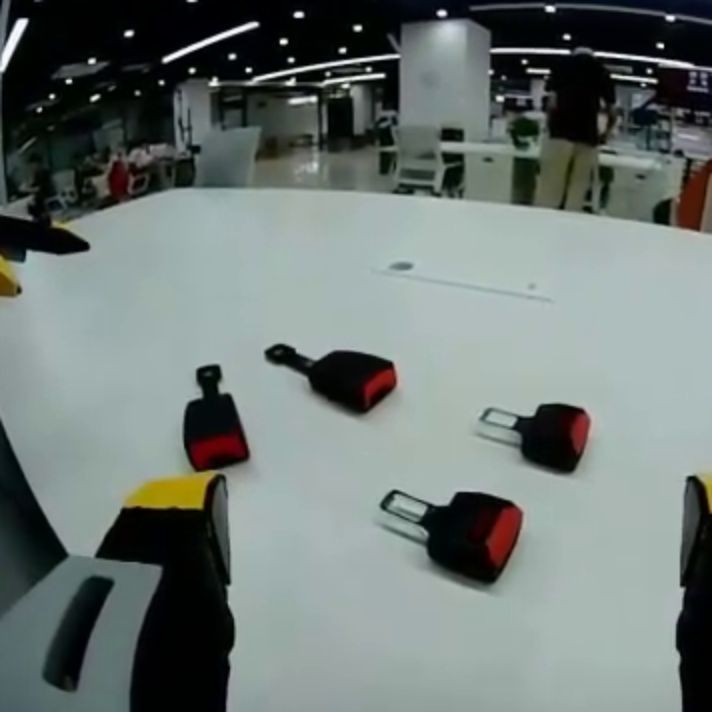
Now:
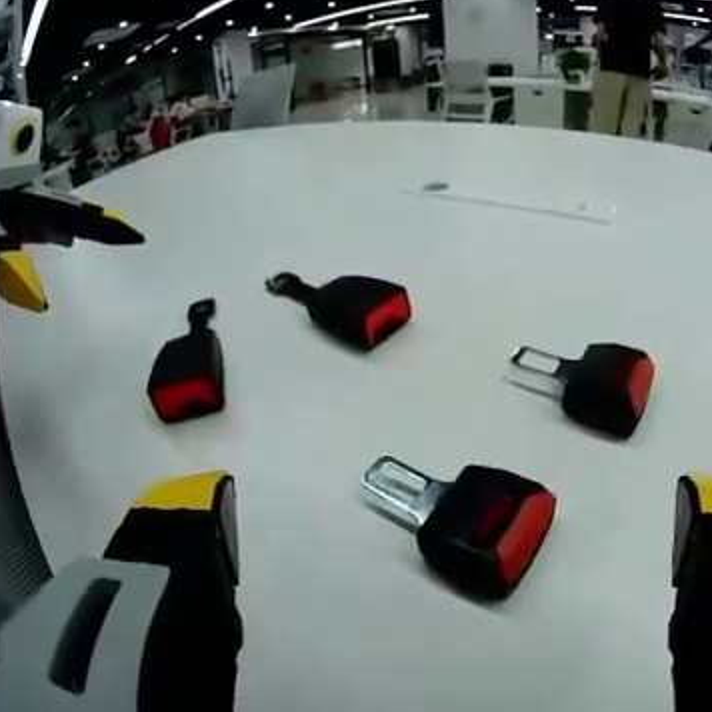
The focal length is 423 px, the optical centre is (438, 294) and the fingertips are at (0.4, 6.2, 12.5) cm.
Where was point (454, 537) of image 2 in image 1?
[454, 538]
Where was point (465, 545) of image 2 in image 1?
[463, 541]
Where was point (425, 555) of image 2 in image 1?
[431, 555]
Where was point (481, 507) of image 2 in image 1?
[473, 511]
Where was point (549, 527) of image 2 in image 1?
[519, 533]
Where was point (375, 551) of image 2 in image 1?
[391, 558]
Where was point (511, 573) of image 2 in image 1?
[497, 561]
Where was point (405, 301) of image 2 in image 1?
[392, 372]
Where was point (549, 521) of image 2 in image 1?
[519, 528]
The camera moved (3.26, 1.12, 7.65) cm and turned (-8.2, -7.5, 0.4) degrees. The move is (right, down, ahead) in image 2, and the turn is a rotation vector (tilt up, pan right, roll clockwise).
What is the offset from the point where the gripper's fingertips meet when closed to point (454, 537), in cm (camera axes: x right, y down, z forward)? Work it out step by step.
Same point in image 1: (454, 538)
Lens distortion: too large to triangulate
Depth ≈ 14.7 cm
Right of the camera ≈ 0.6 cm
Down from the camera ≈ 9.6 cm
From the fingertips = (right, down, depth) - fingertips = (0.6, 9.6, 14.7) - (0.4, 6.2, 12.5) = (0.2, 3.4, 2.2) cm
Would closing now pinch that exact spot? no
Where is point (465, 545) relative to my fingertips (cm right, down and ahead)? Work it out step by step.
Same point in image 1: (463, 541)
Lens distortion: too large to triangulate
Depth ≈ 14.3 cm
Right of the camera ≈ 1.0 cm
Down from the camera ≈ 9.7 cm
From the fingertips = (right, down, depth) - fingertips = (1.0, 9.7, 14.3) - (0.4, 6.2, 12.5) = (0.6, 3.5, 1.8) cm
Would closing now pinch that exact spot? no
